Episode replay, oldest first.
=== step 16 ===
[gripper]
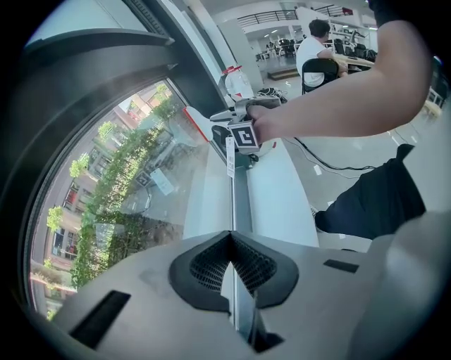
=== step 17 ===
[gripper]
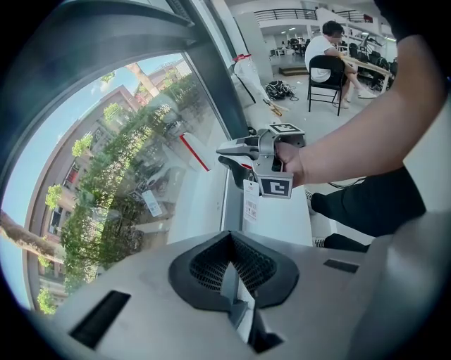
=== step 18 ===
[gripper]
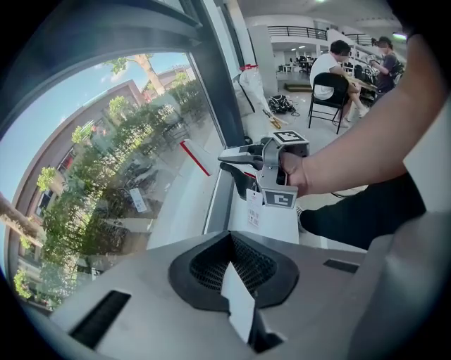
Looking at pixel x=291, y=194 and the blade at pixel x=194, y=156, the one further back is the blade at pixel x=194, y=156.
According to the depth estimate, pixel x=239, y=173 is 9 in from the camera.
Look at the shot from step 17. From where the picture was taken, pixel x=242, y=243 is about 3 in away.
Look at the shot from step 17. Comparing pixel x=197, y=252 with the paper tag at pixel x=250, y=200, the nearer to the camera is pixel x=197, y=252.
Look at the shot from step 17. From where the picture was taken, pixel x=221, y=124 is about 24 in away.
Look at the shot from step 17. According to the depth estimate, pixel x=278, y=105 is 32 in from the camera.
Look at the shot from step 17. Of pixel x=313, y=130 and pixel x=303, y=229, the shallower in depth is pixel x=303, y=229.
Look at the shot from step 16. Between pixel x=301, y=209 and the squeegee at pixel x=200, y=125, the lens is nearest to the squeegee at pixel x=200, y=125.
